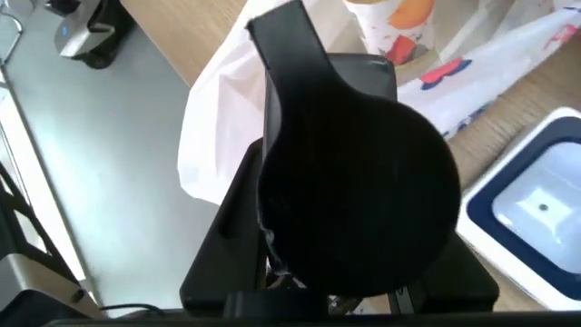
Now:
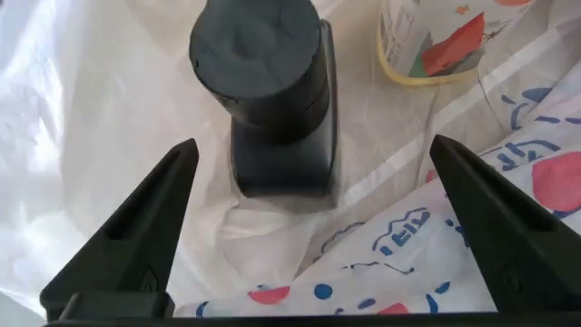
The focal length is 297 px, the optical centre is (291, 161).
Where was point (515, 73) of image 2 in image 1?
[444, 61]
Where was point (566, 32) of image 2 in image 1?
[473, 27]
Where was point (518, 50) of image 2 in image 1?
[446, 45]
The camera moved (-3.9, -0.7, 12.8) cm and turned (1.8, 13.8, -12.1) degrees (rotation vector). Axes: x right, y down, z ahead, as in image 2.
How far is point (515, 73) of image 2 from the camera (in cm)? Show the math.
Match in image 1: (444, 61)
Lens distortion: small
With the camera's turn undone = (444, 61) rotated by (-1.8, -13.8, 12.1) degrees = (376, 104)
Parallax in x = 376 - 515 = -139 px
Pixels from centre = 376 - 291 = 85 px
Depth = (focal length * move right - pixels from centre * move ahead) / parallax = (297 * (-3.9) - 85 * 12.8) / (-139) = (-1158.3 - 1088) / (-139) = -2246.3 / (-139) = 16.2 cm
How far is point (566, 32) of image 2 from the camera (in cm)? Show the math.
Match in image 1: (473, 27)
Lens distortion: small
With the camera's turn undone = (473, 27) rotated by (-1.8, -13.8, 12.1) degrees = (404, 81)
Parallax in x = 404 - 566 = -162 px
Pixels from centre = 404 - 291 = 113 px
Depth = (focal length * move right - pixels from centre * move ahead) / parallax = (297 * (-3.9) - 113 * 12.8) / (-162) = (-1158.3 - 1446.4) / (-162) = -2604.7 / (-162) = 16.1 cm
